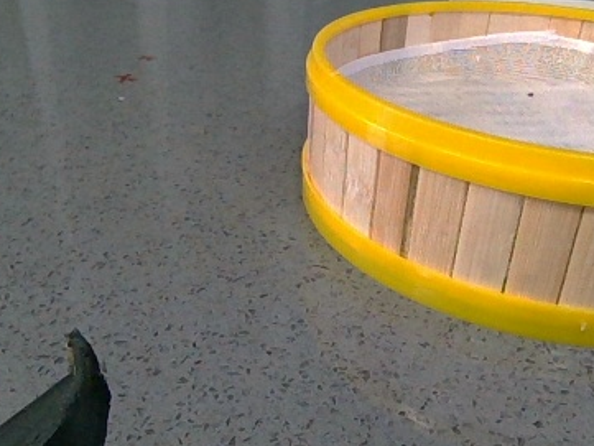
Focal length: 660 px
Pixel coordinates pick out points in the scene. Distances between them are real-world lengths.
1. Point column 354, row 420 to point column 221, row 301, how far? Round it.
7 cm
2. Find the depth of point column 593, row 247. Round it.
20 cm
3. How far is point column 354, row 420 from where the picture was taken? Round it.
19 cm
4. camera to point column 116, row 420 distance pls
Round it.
19 cm
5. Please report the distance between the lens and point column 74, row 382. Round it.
9 cm
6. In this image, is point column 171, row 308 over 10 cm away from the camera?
Yes
